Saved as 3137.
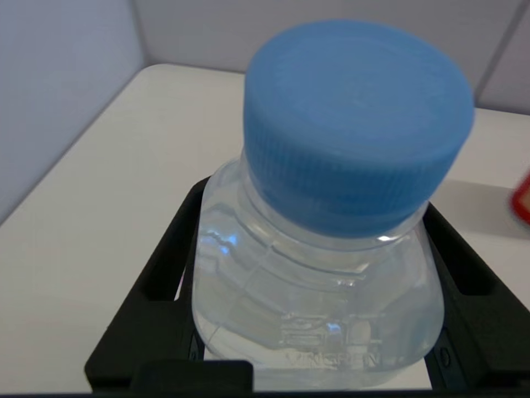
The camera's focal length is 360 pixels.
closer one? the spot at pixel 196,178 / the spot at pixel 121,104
The spot at pixel 196,178.

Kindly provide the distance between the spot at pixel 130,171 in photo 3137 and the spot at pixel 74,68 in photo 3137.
~4.7 inches.

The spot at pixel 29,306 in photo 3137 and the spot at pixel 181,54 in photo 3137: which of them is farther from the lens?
The spot at pixel 181,54 in photo 3137.

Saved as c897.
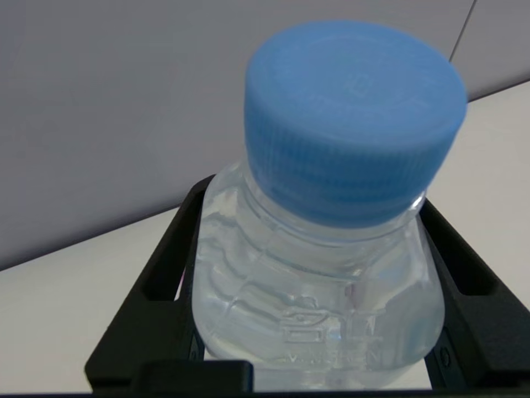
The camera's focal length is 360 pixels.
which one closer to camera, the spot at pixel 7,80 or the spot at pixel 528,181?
The spot at pixel 7,80.

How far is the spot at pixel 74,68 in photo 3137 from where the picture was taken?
~13.9 inches.

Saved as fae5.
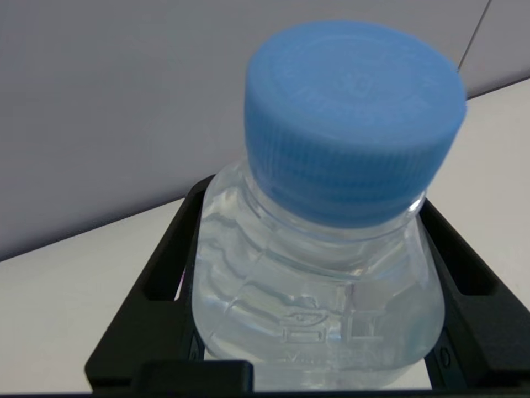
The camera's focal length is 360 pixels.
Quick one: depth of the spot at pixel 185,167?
~10.1 inches.

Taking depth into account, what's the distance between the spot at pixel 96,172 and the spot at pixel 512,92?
~15.9 inches.

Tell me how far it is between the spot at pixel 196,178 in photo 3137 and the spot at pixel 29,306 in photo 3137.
~6.2 inches.

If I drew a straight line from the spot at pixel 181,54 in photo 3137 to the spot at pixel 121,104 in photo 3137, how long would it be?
~4.1 inches.

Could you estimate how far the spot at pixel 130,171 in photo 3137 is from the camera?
~13.2 inches.

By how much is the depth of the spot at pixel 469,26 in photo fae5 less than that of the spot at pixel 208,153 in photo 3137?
3.0 inches.

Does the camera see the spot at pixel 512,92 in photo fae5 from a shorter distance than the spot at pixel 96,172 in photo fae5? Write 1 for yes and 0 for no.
0

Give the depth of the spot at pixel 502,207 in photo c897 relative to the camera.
~10.9 inches.

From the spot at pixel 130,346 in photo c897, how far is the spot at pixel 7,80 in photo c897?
~6.6 inches.

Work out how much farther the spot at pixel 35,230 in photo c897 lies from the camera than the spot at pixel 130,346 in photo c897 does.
~6.9 inches.

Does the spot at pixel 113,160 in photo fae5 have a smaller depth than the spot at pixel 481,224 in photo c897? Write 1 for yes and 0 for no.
1

